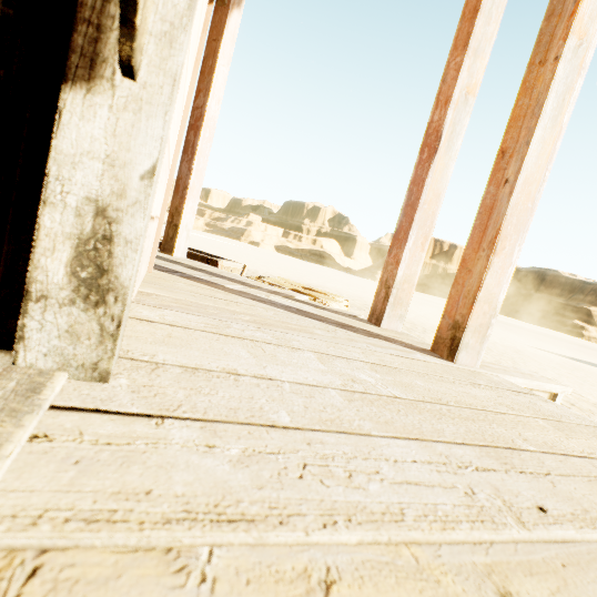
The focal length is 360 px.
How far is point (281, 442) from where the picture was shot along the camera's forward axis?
0.58 metres

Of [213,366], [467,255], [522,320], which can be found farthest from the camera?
[522,320]

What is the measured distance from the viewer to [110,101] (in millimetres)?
522

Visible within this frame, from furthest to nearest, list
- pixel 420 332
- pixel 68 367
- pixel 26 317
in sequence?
pixel 420 332 → pixel 68 367 → pixel 26 317

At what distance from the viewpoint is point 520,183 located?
1.72 metres

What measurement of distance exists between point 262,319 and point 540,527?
3.79 ft

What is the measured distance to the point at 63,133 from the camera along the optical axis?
51cm

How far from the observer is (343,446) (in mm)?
632

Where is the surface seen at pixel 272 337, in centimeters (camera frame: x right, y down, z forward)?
(-10, 14, 127)

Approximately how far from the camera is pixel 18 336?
0.54 metres

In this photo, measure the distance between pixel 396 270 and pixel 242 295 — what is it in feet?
3.41

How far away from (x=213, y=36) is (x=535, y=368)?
680cm

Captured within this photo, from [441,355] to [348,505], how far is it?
156 centimetres

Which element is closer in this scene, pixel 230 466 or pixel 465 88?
pixel 230 466

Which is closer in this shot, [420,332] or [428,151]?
[428,151]

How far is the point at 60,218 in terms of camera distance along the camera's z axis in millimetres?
528

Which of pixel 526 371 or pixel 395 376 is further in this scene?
pixel 526 371

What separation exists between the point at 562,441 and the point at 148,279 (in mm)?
1719

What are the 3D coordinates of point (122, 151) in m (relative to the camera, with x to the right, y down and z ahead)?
(-0.27, -0.23, 0.54)

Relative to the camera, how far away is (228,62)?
3209 millimetres

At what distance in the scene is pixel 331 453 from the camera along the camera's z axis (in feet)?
1.96

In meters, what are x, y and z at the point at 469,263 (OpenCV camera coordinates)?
(0.86, -0.18, 1.85)

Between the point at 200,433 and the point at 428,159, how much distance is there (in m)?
2.33
